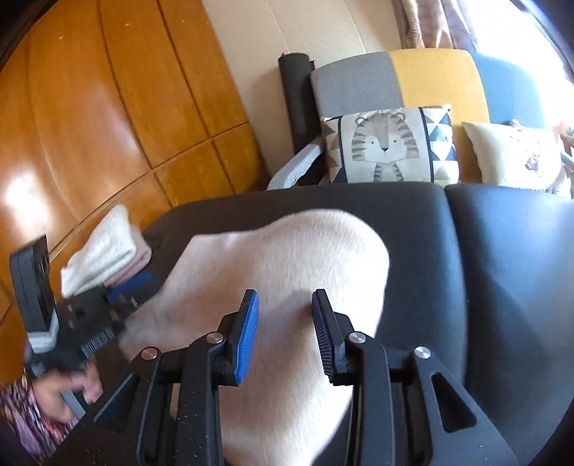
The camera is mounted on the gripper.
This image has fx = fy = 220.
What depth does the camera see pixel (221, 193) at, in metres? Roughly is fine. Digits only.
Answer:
1.13
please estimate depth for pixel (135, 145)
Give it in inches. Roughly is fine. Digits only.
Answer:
27
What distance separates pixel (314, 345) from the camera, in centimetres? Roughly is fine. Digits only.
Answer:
11
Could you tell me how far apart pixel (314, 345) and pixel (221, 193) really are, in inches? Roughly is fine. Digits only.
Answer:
44
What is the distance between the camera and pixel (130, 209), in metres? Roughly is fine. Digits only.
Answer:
0.70
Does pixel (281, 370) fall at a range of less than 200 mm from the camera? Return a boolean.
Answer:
True
